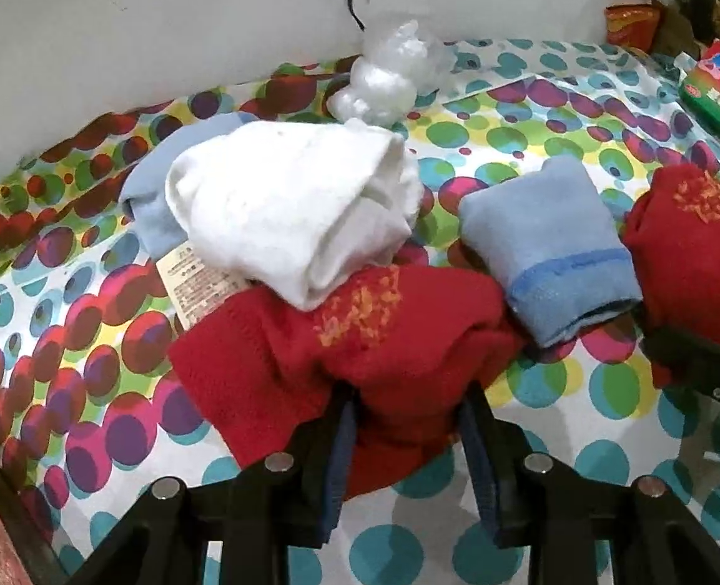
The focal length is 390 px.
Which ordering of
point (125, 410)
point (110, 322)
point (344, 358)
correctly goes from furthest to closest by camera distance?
point (110, 322)
point (125, 410)
point (344, 358)

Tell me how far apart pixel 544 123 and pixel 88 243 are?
0.281 meters

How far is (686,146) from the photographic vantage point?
0.169 meters

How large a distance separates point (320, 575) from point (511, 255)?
4.89 inches

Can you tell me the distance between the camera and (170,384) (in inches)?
5.53

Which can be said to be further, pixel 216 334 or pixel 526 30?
pixel 526 30

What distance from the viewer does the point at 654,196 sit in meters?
0.123

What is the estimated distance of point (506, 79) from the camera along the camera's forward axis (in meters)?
0.211

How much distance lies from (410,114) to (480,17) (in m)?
0.124

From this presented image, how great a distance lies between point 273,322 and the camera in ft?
0.342

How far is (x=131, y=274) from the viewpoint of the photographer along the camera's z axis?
17.0 centimetres

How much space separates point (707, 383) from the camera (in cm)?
9.0

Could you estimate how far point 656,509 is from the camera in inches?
1.94

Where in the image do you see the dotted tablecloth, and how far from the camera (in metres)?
(413, 555), 0.102 metres

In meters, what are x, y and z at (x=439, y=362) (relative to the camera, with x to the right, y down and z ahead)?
(0.020, 0.018, 0.093)

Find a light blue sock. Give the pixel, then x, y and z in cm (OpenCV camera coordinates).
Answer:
(550, 248), at (6.1, -1.4, 11.2)

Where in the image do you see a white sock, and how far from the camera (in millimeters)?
(292, 211), 97 millimeters

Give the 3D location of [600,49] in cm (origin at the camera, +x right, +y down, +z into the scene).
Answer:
(21.4, -22.7, 24.7)

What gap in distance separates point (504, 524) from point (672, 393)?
0.110 metres

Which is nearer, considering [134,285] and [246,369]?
[246,369]
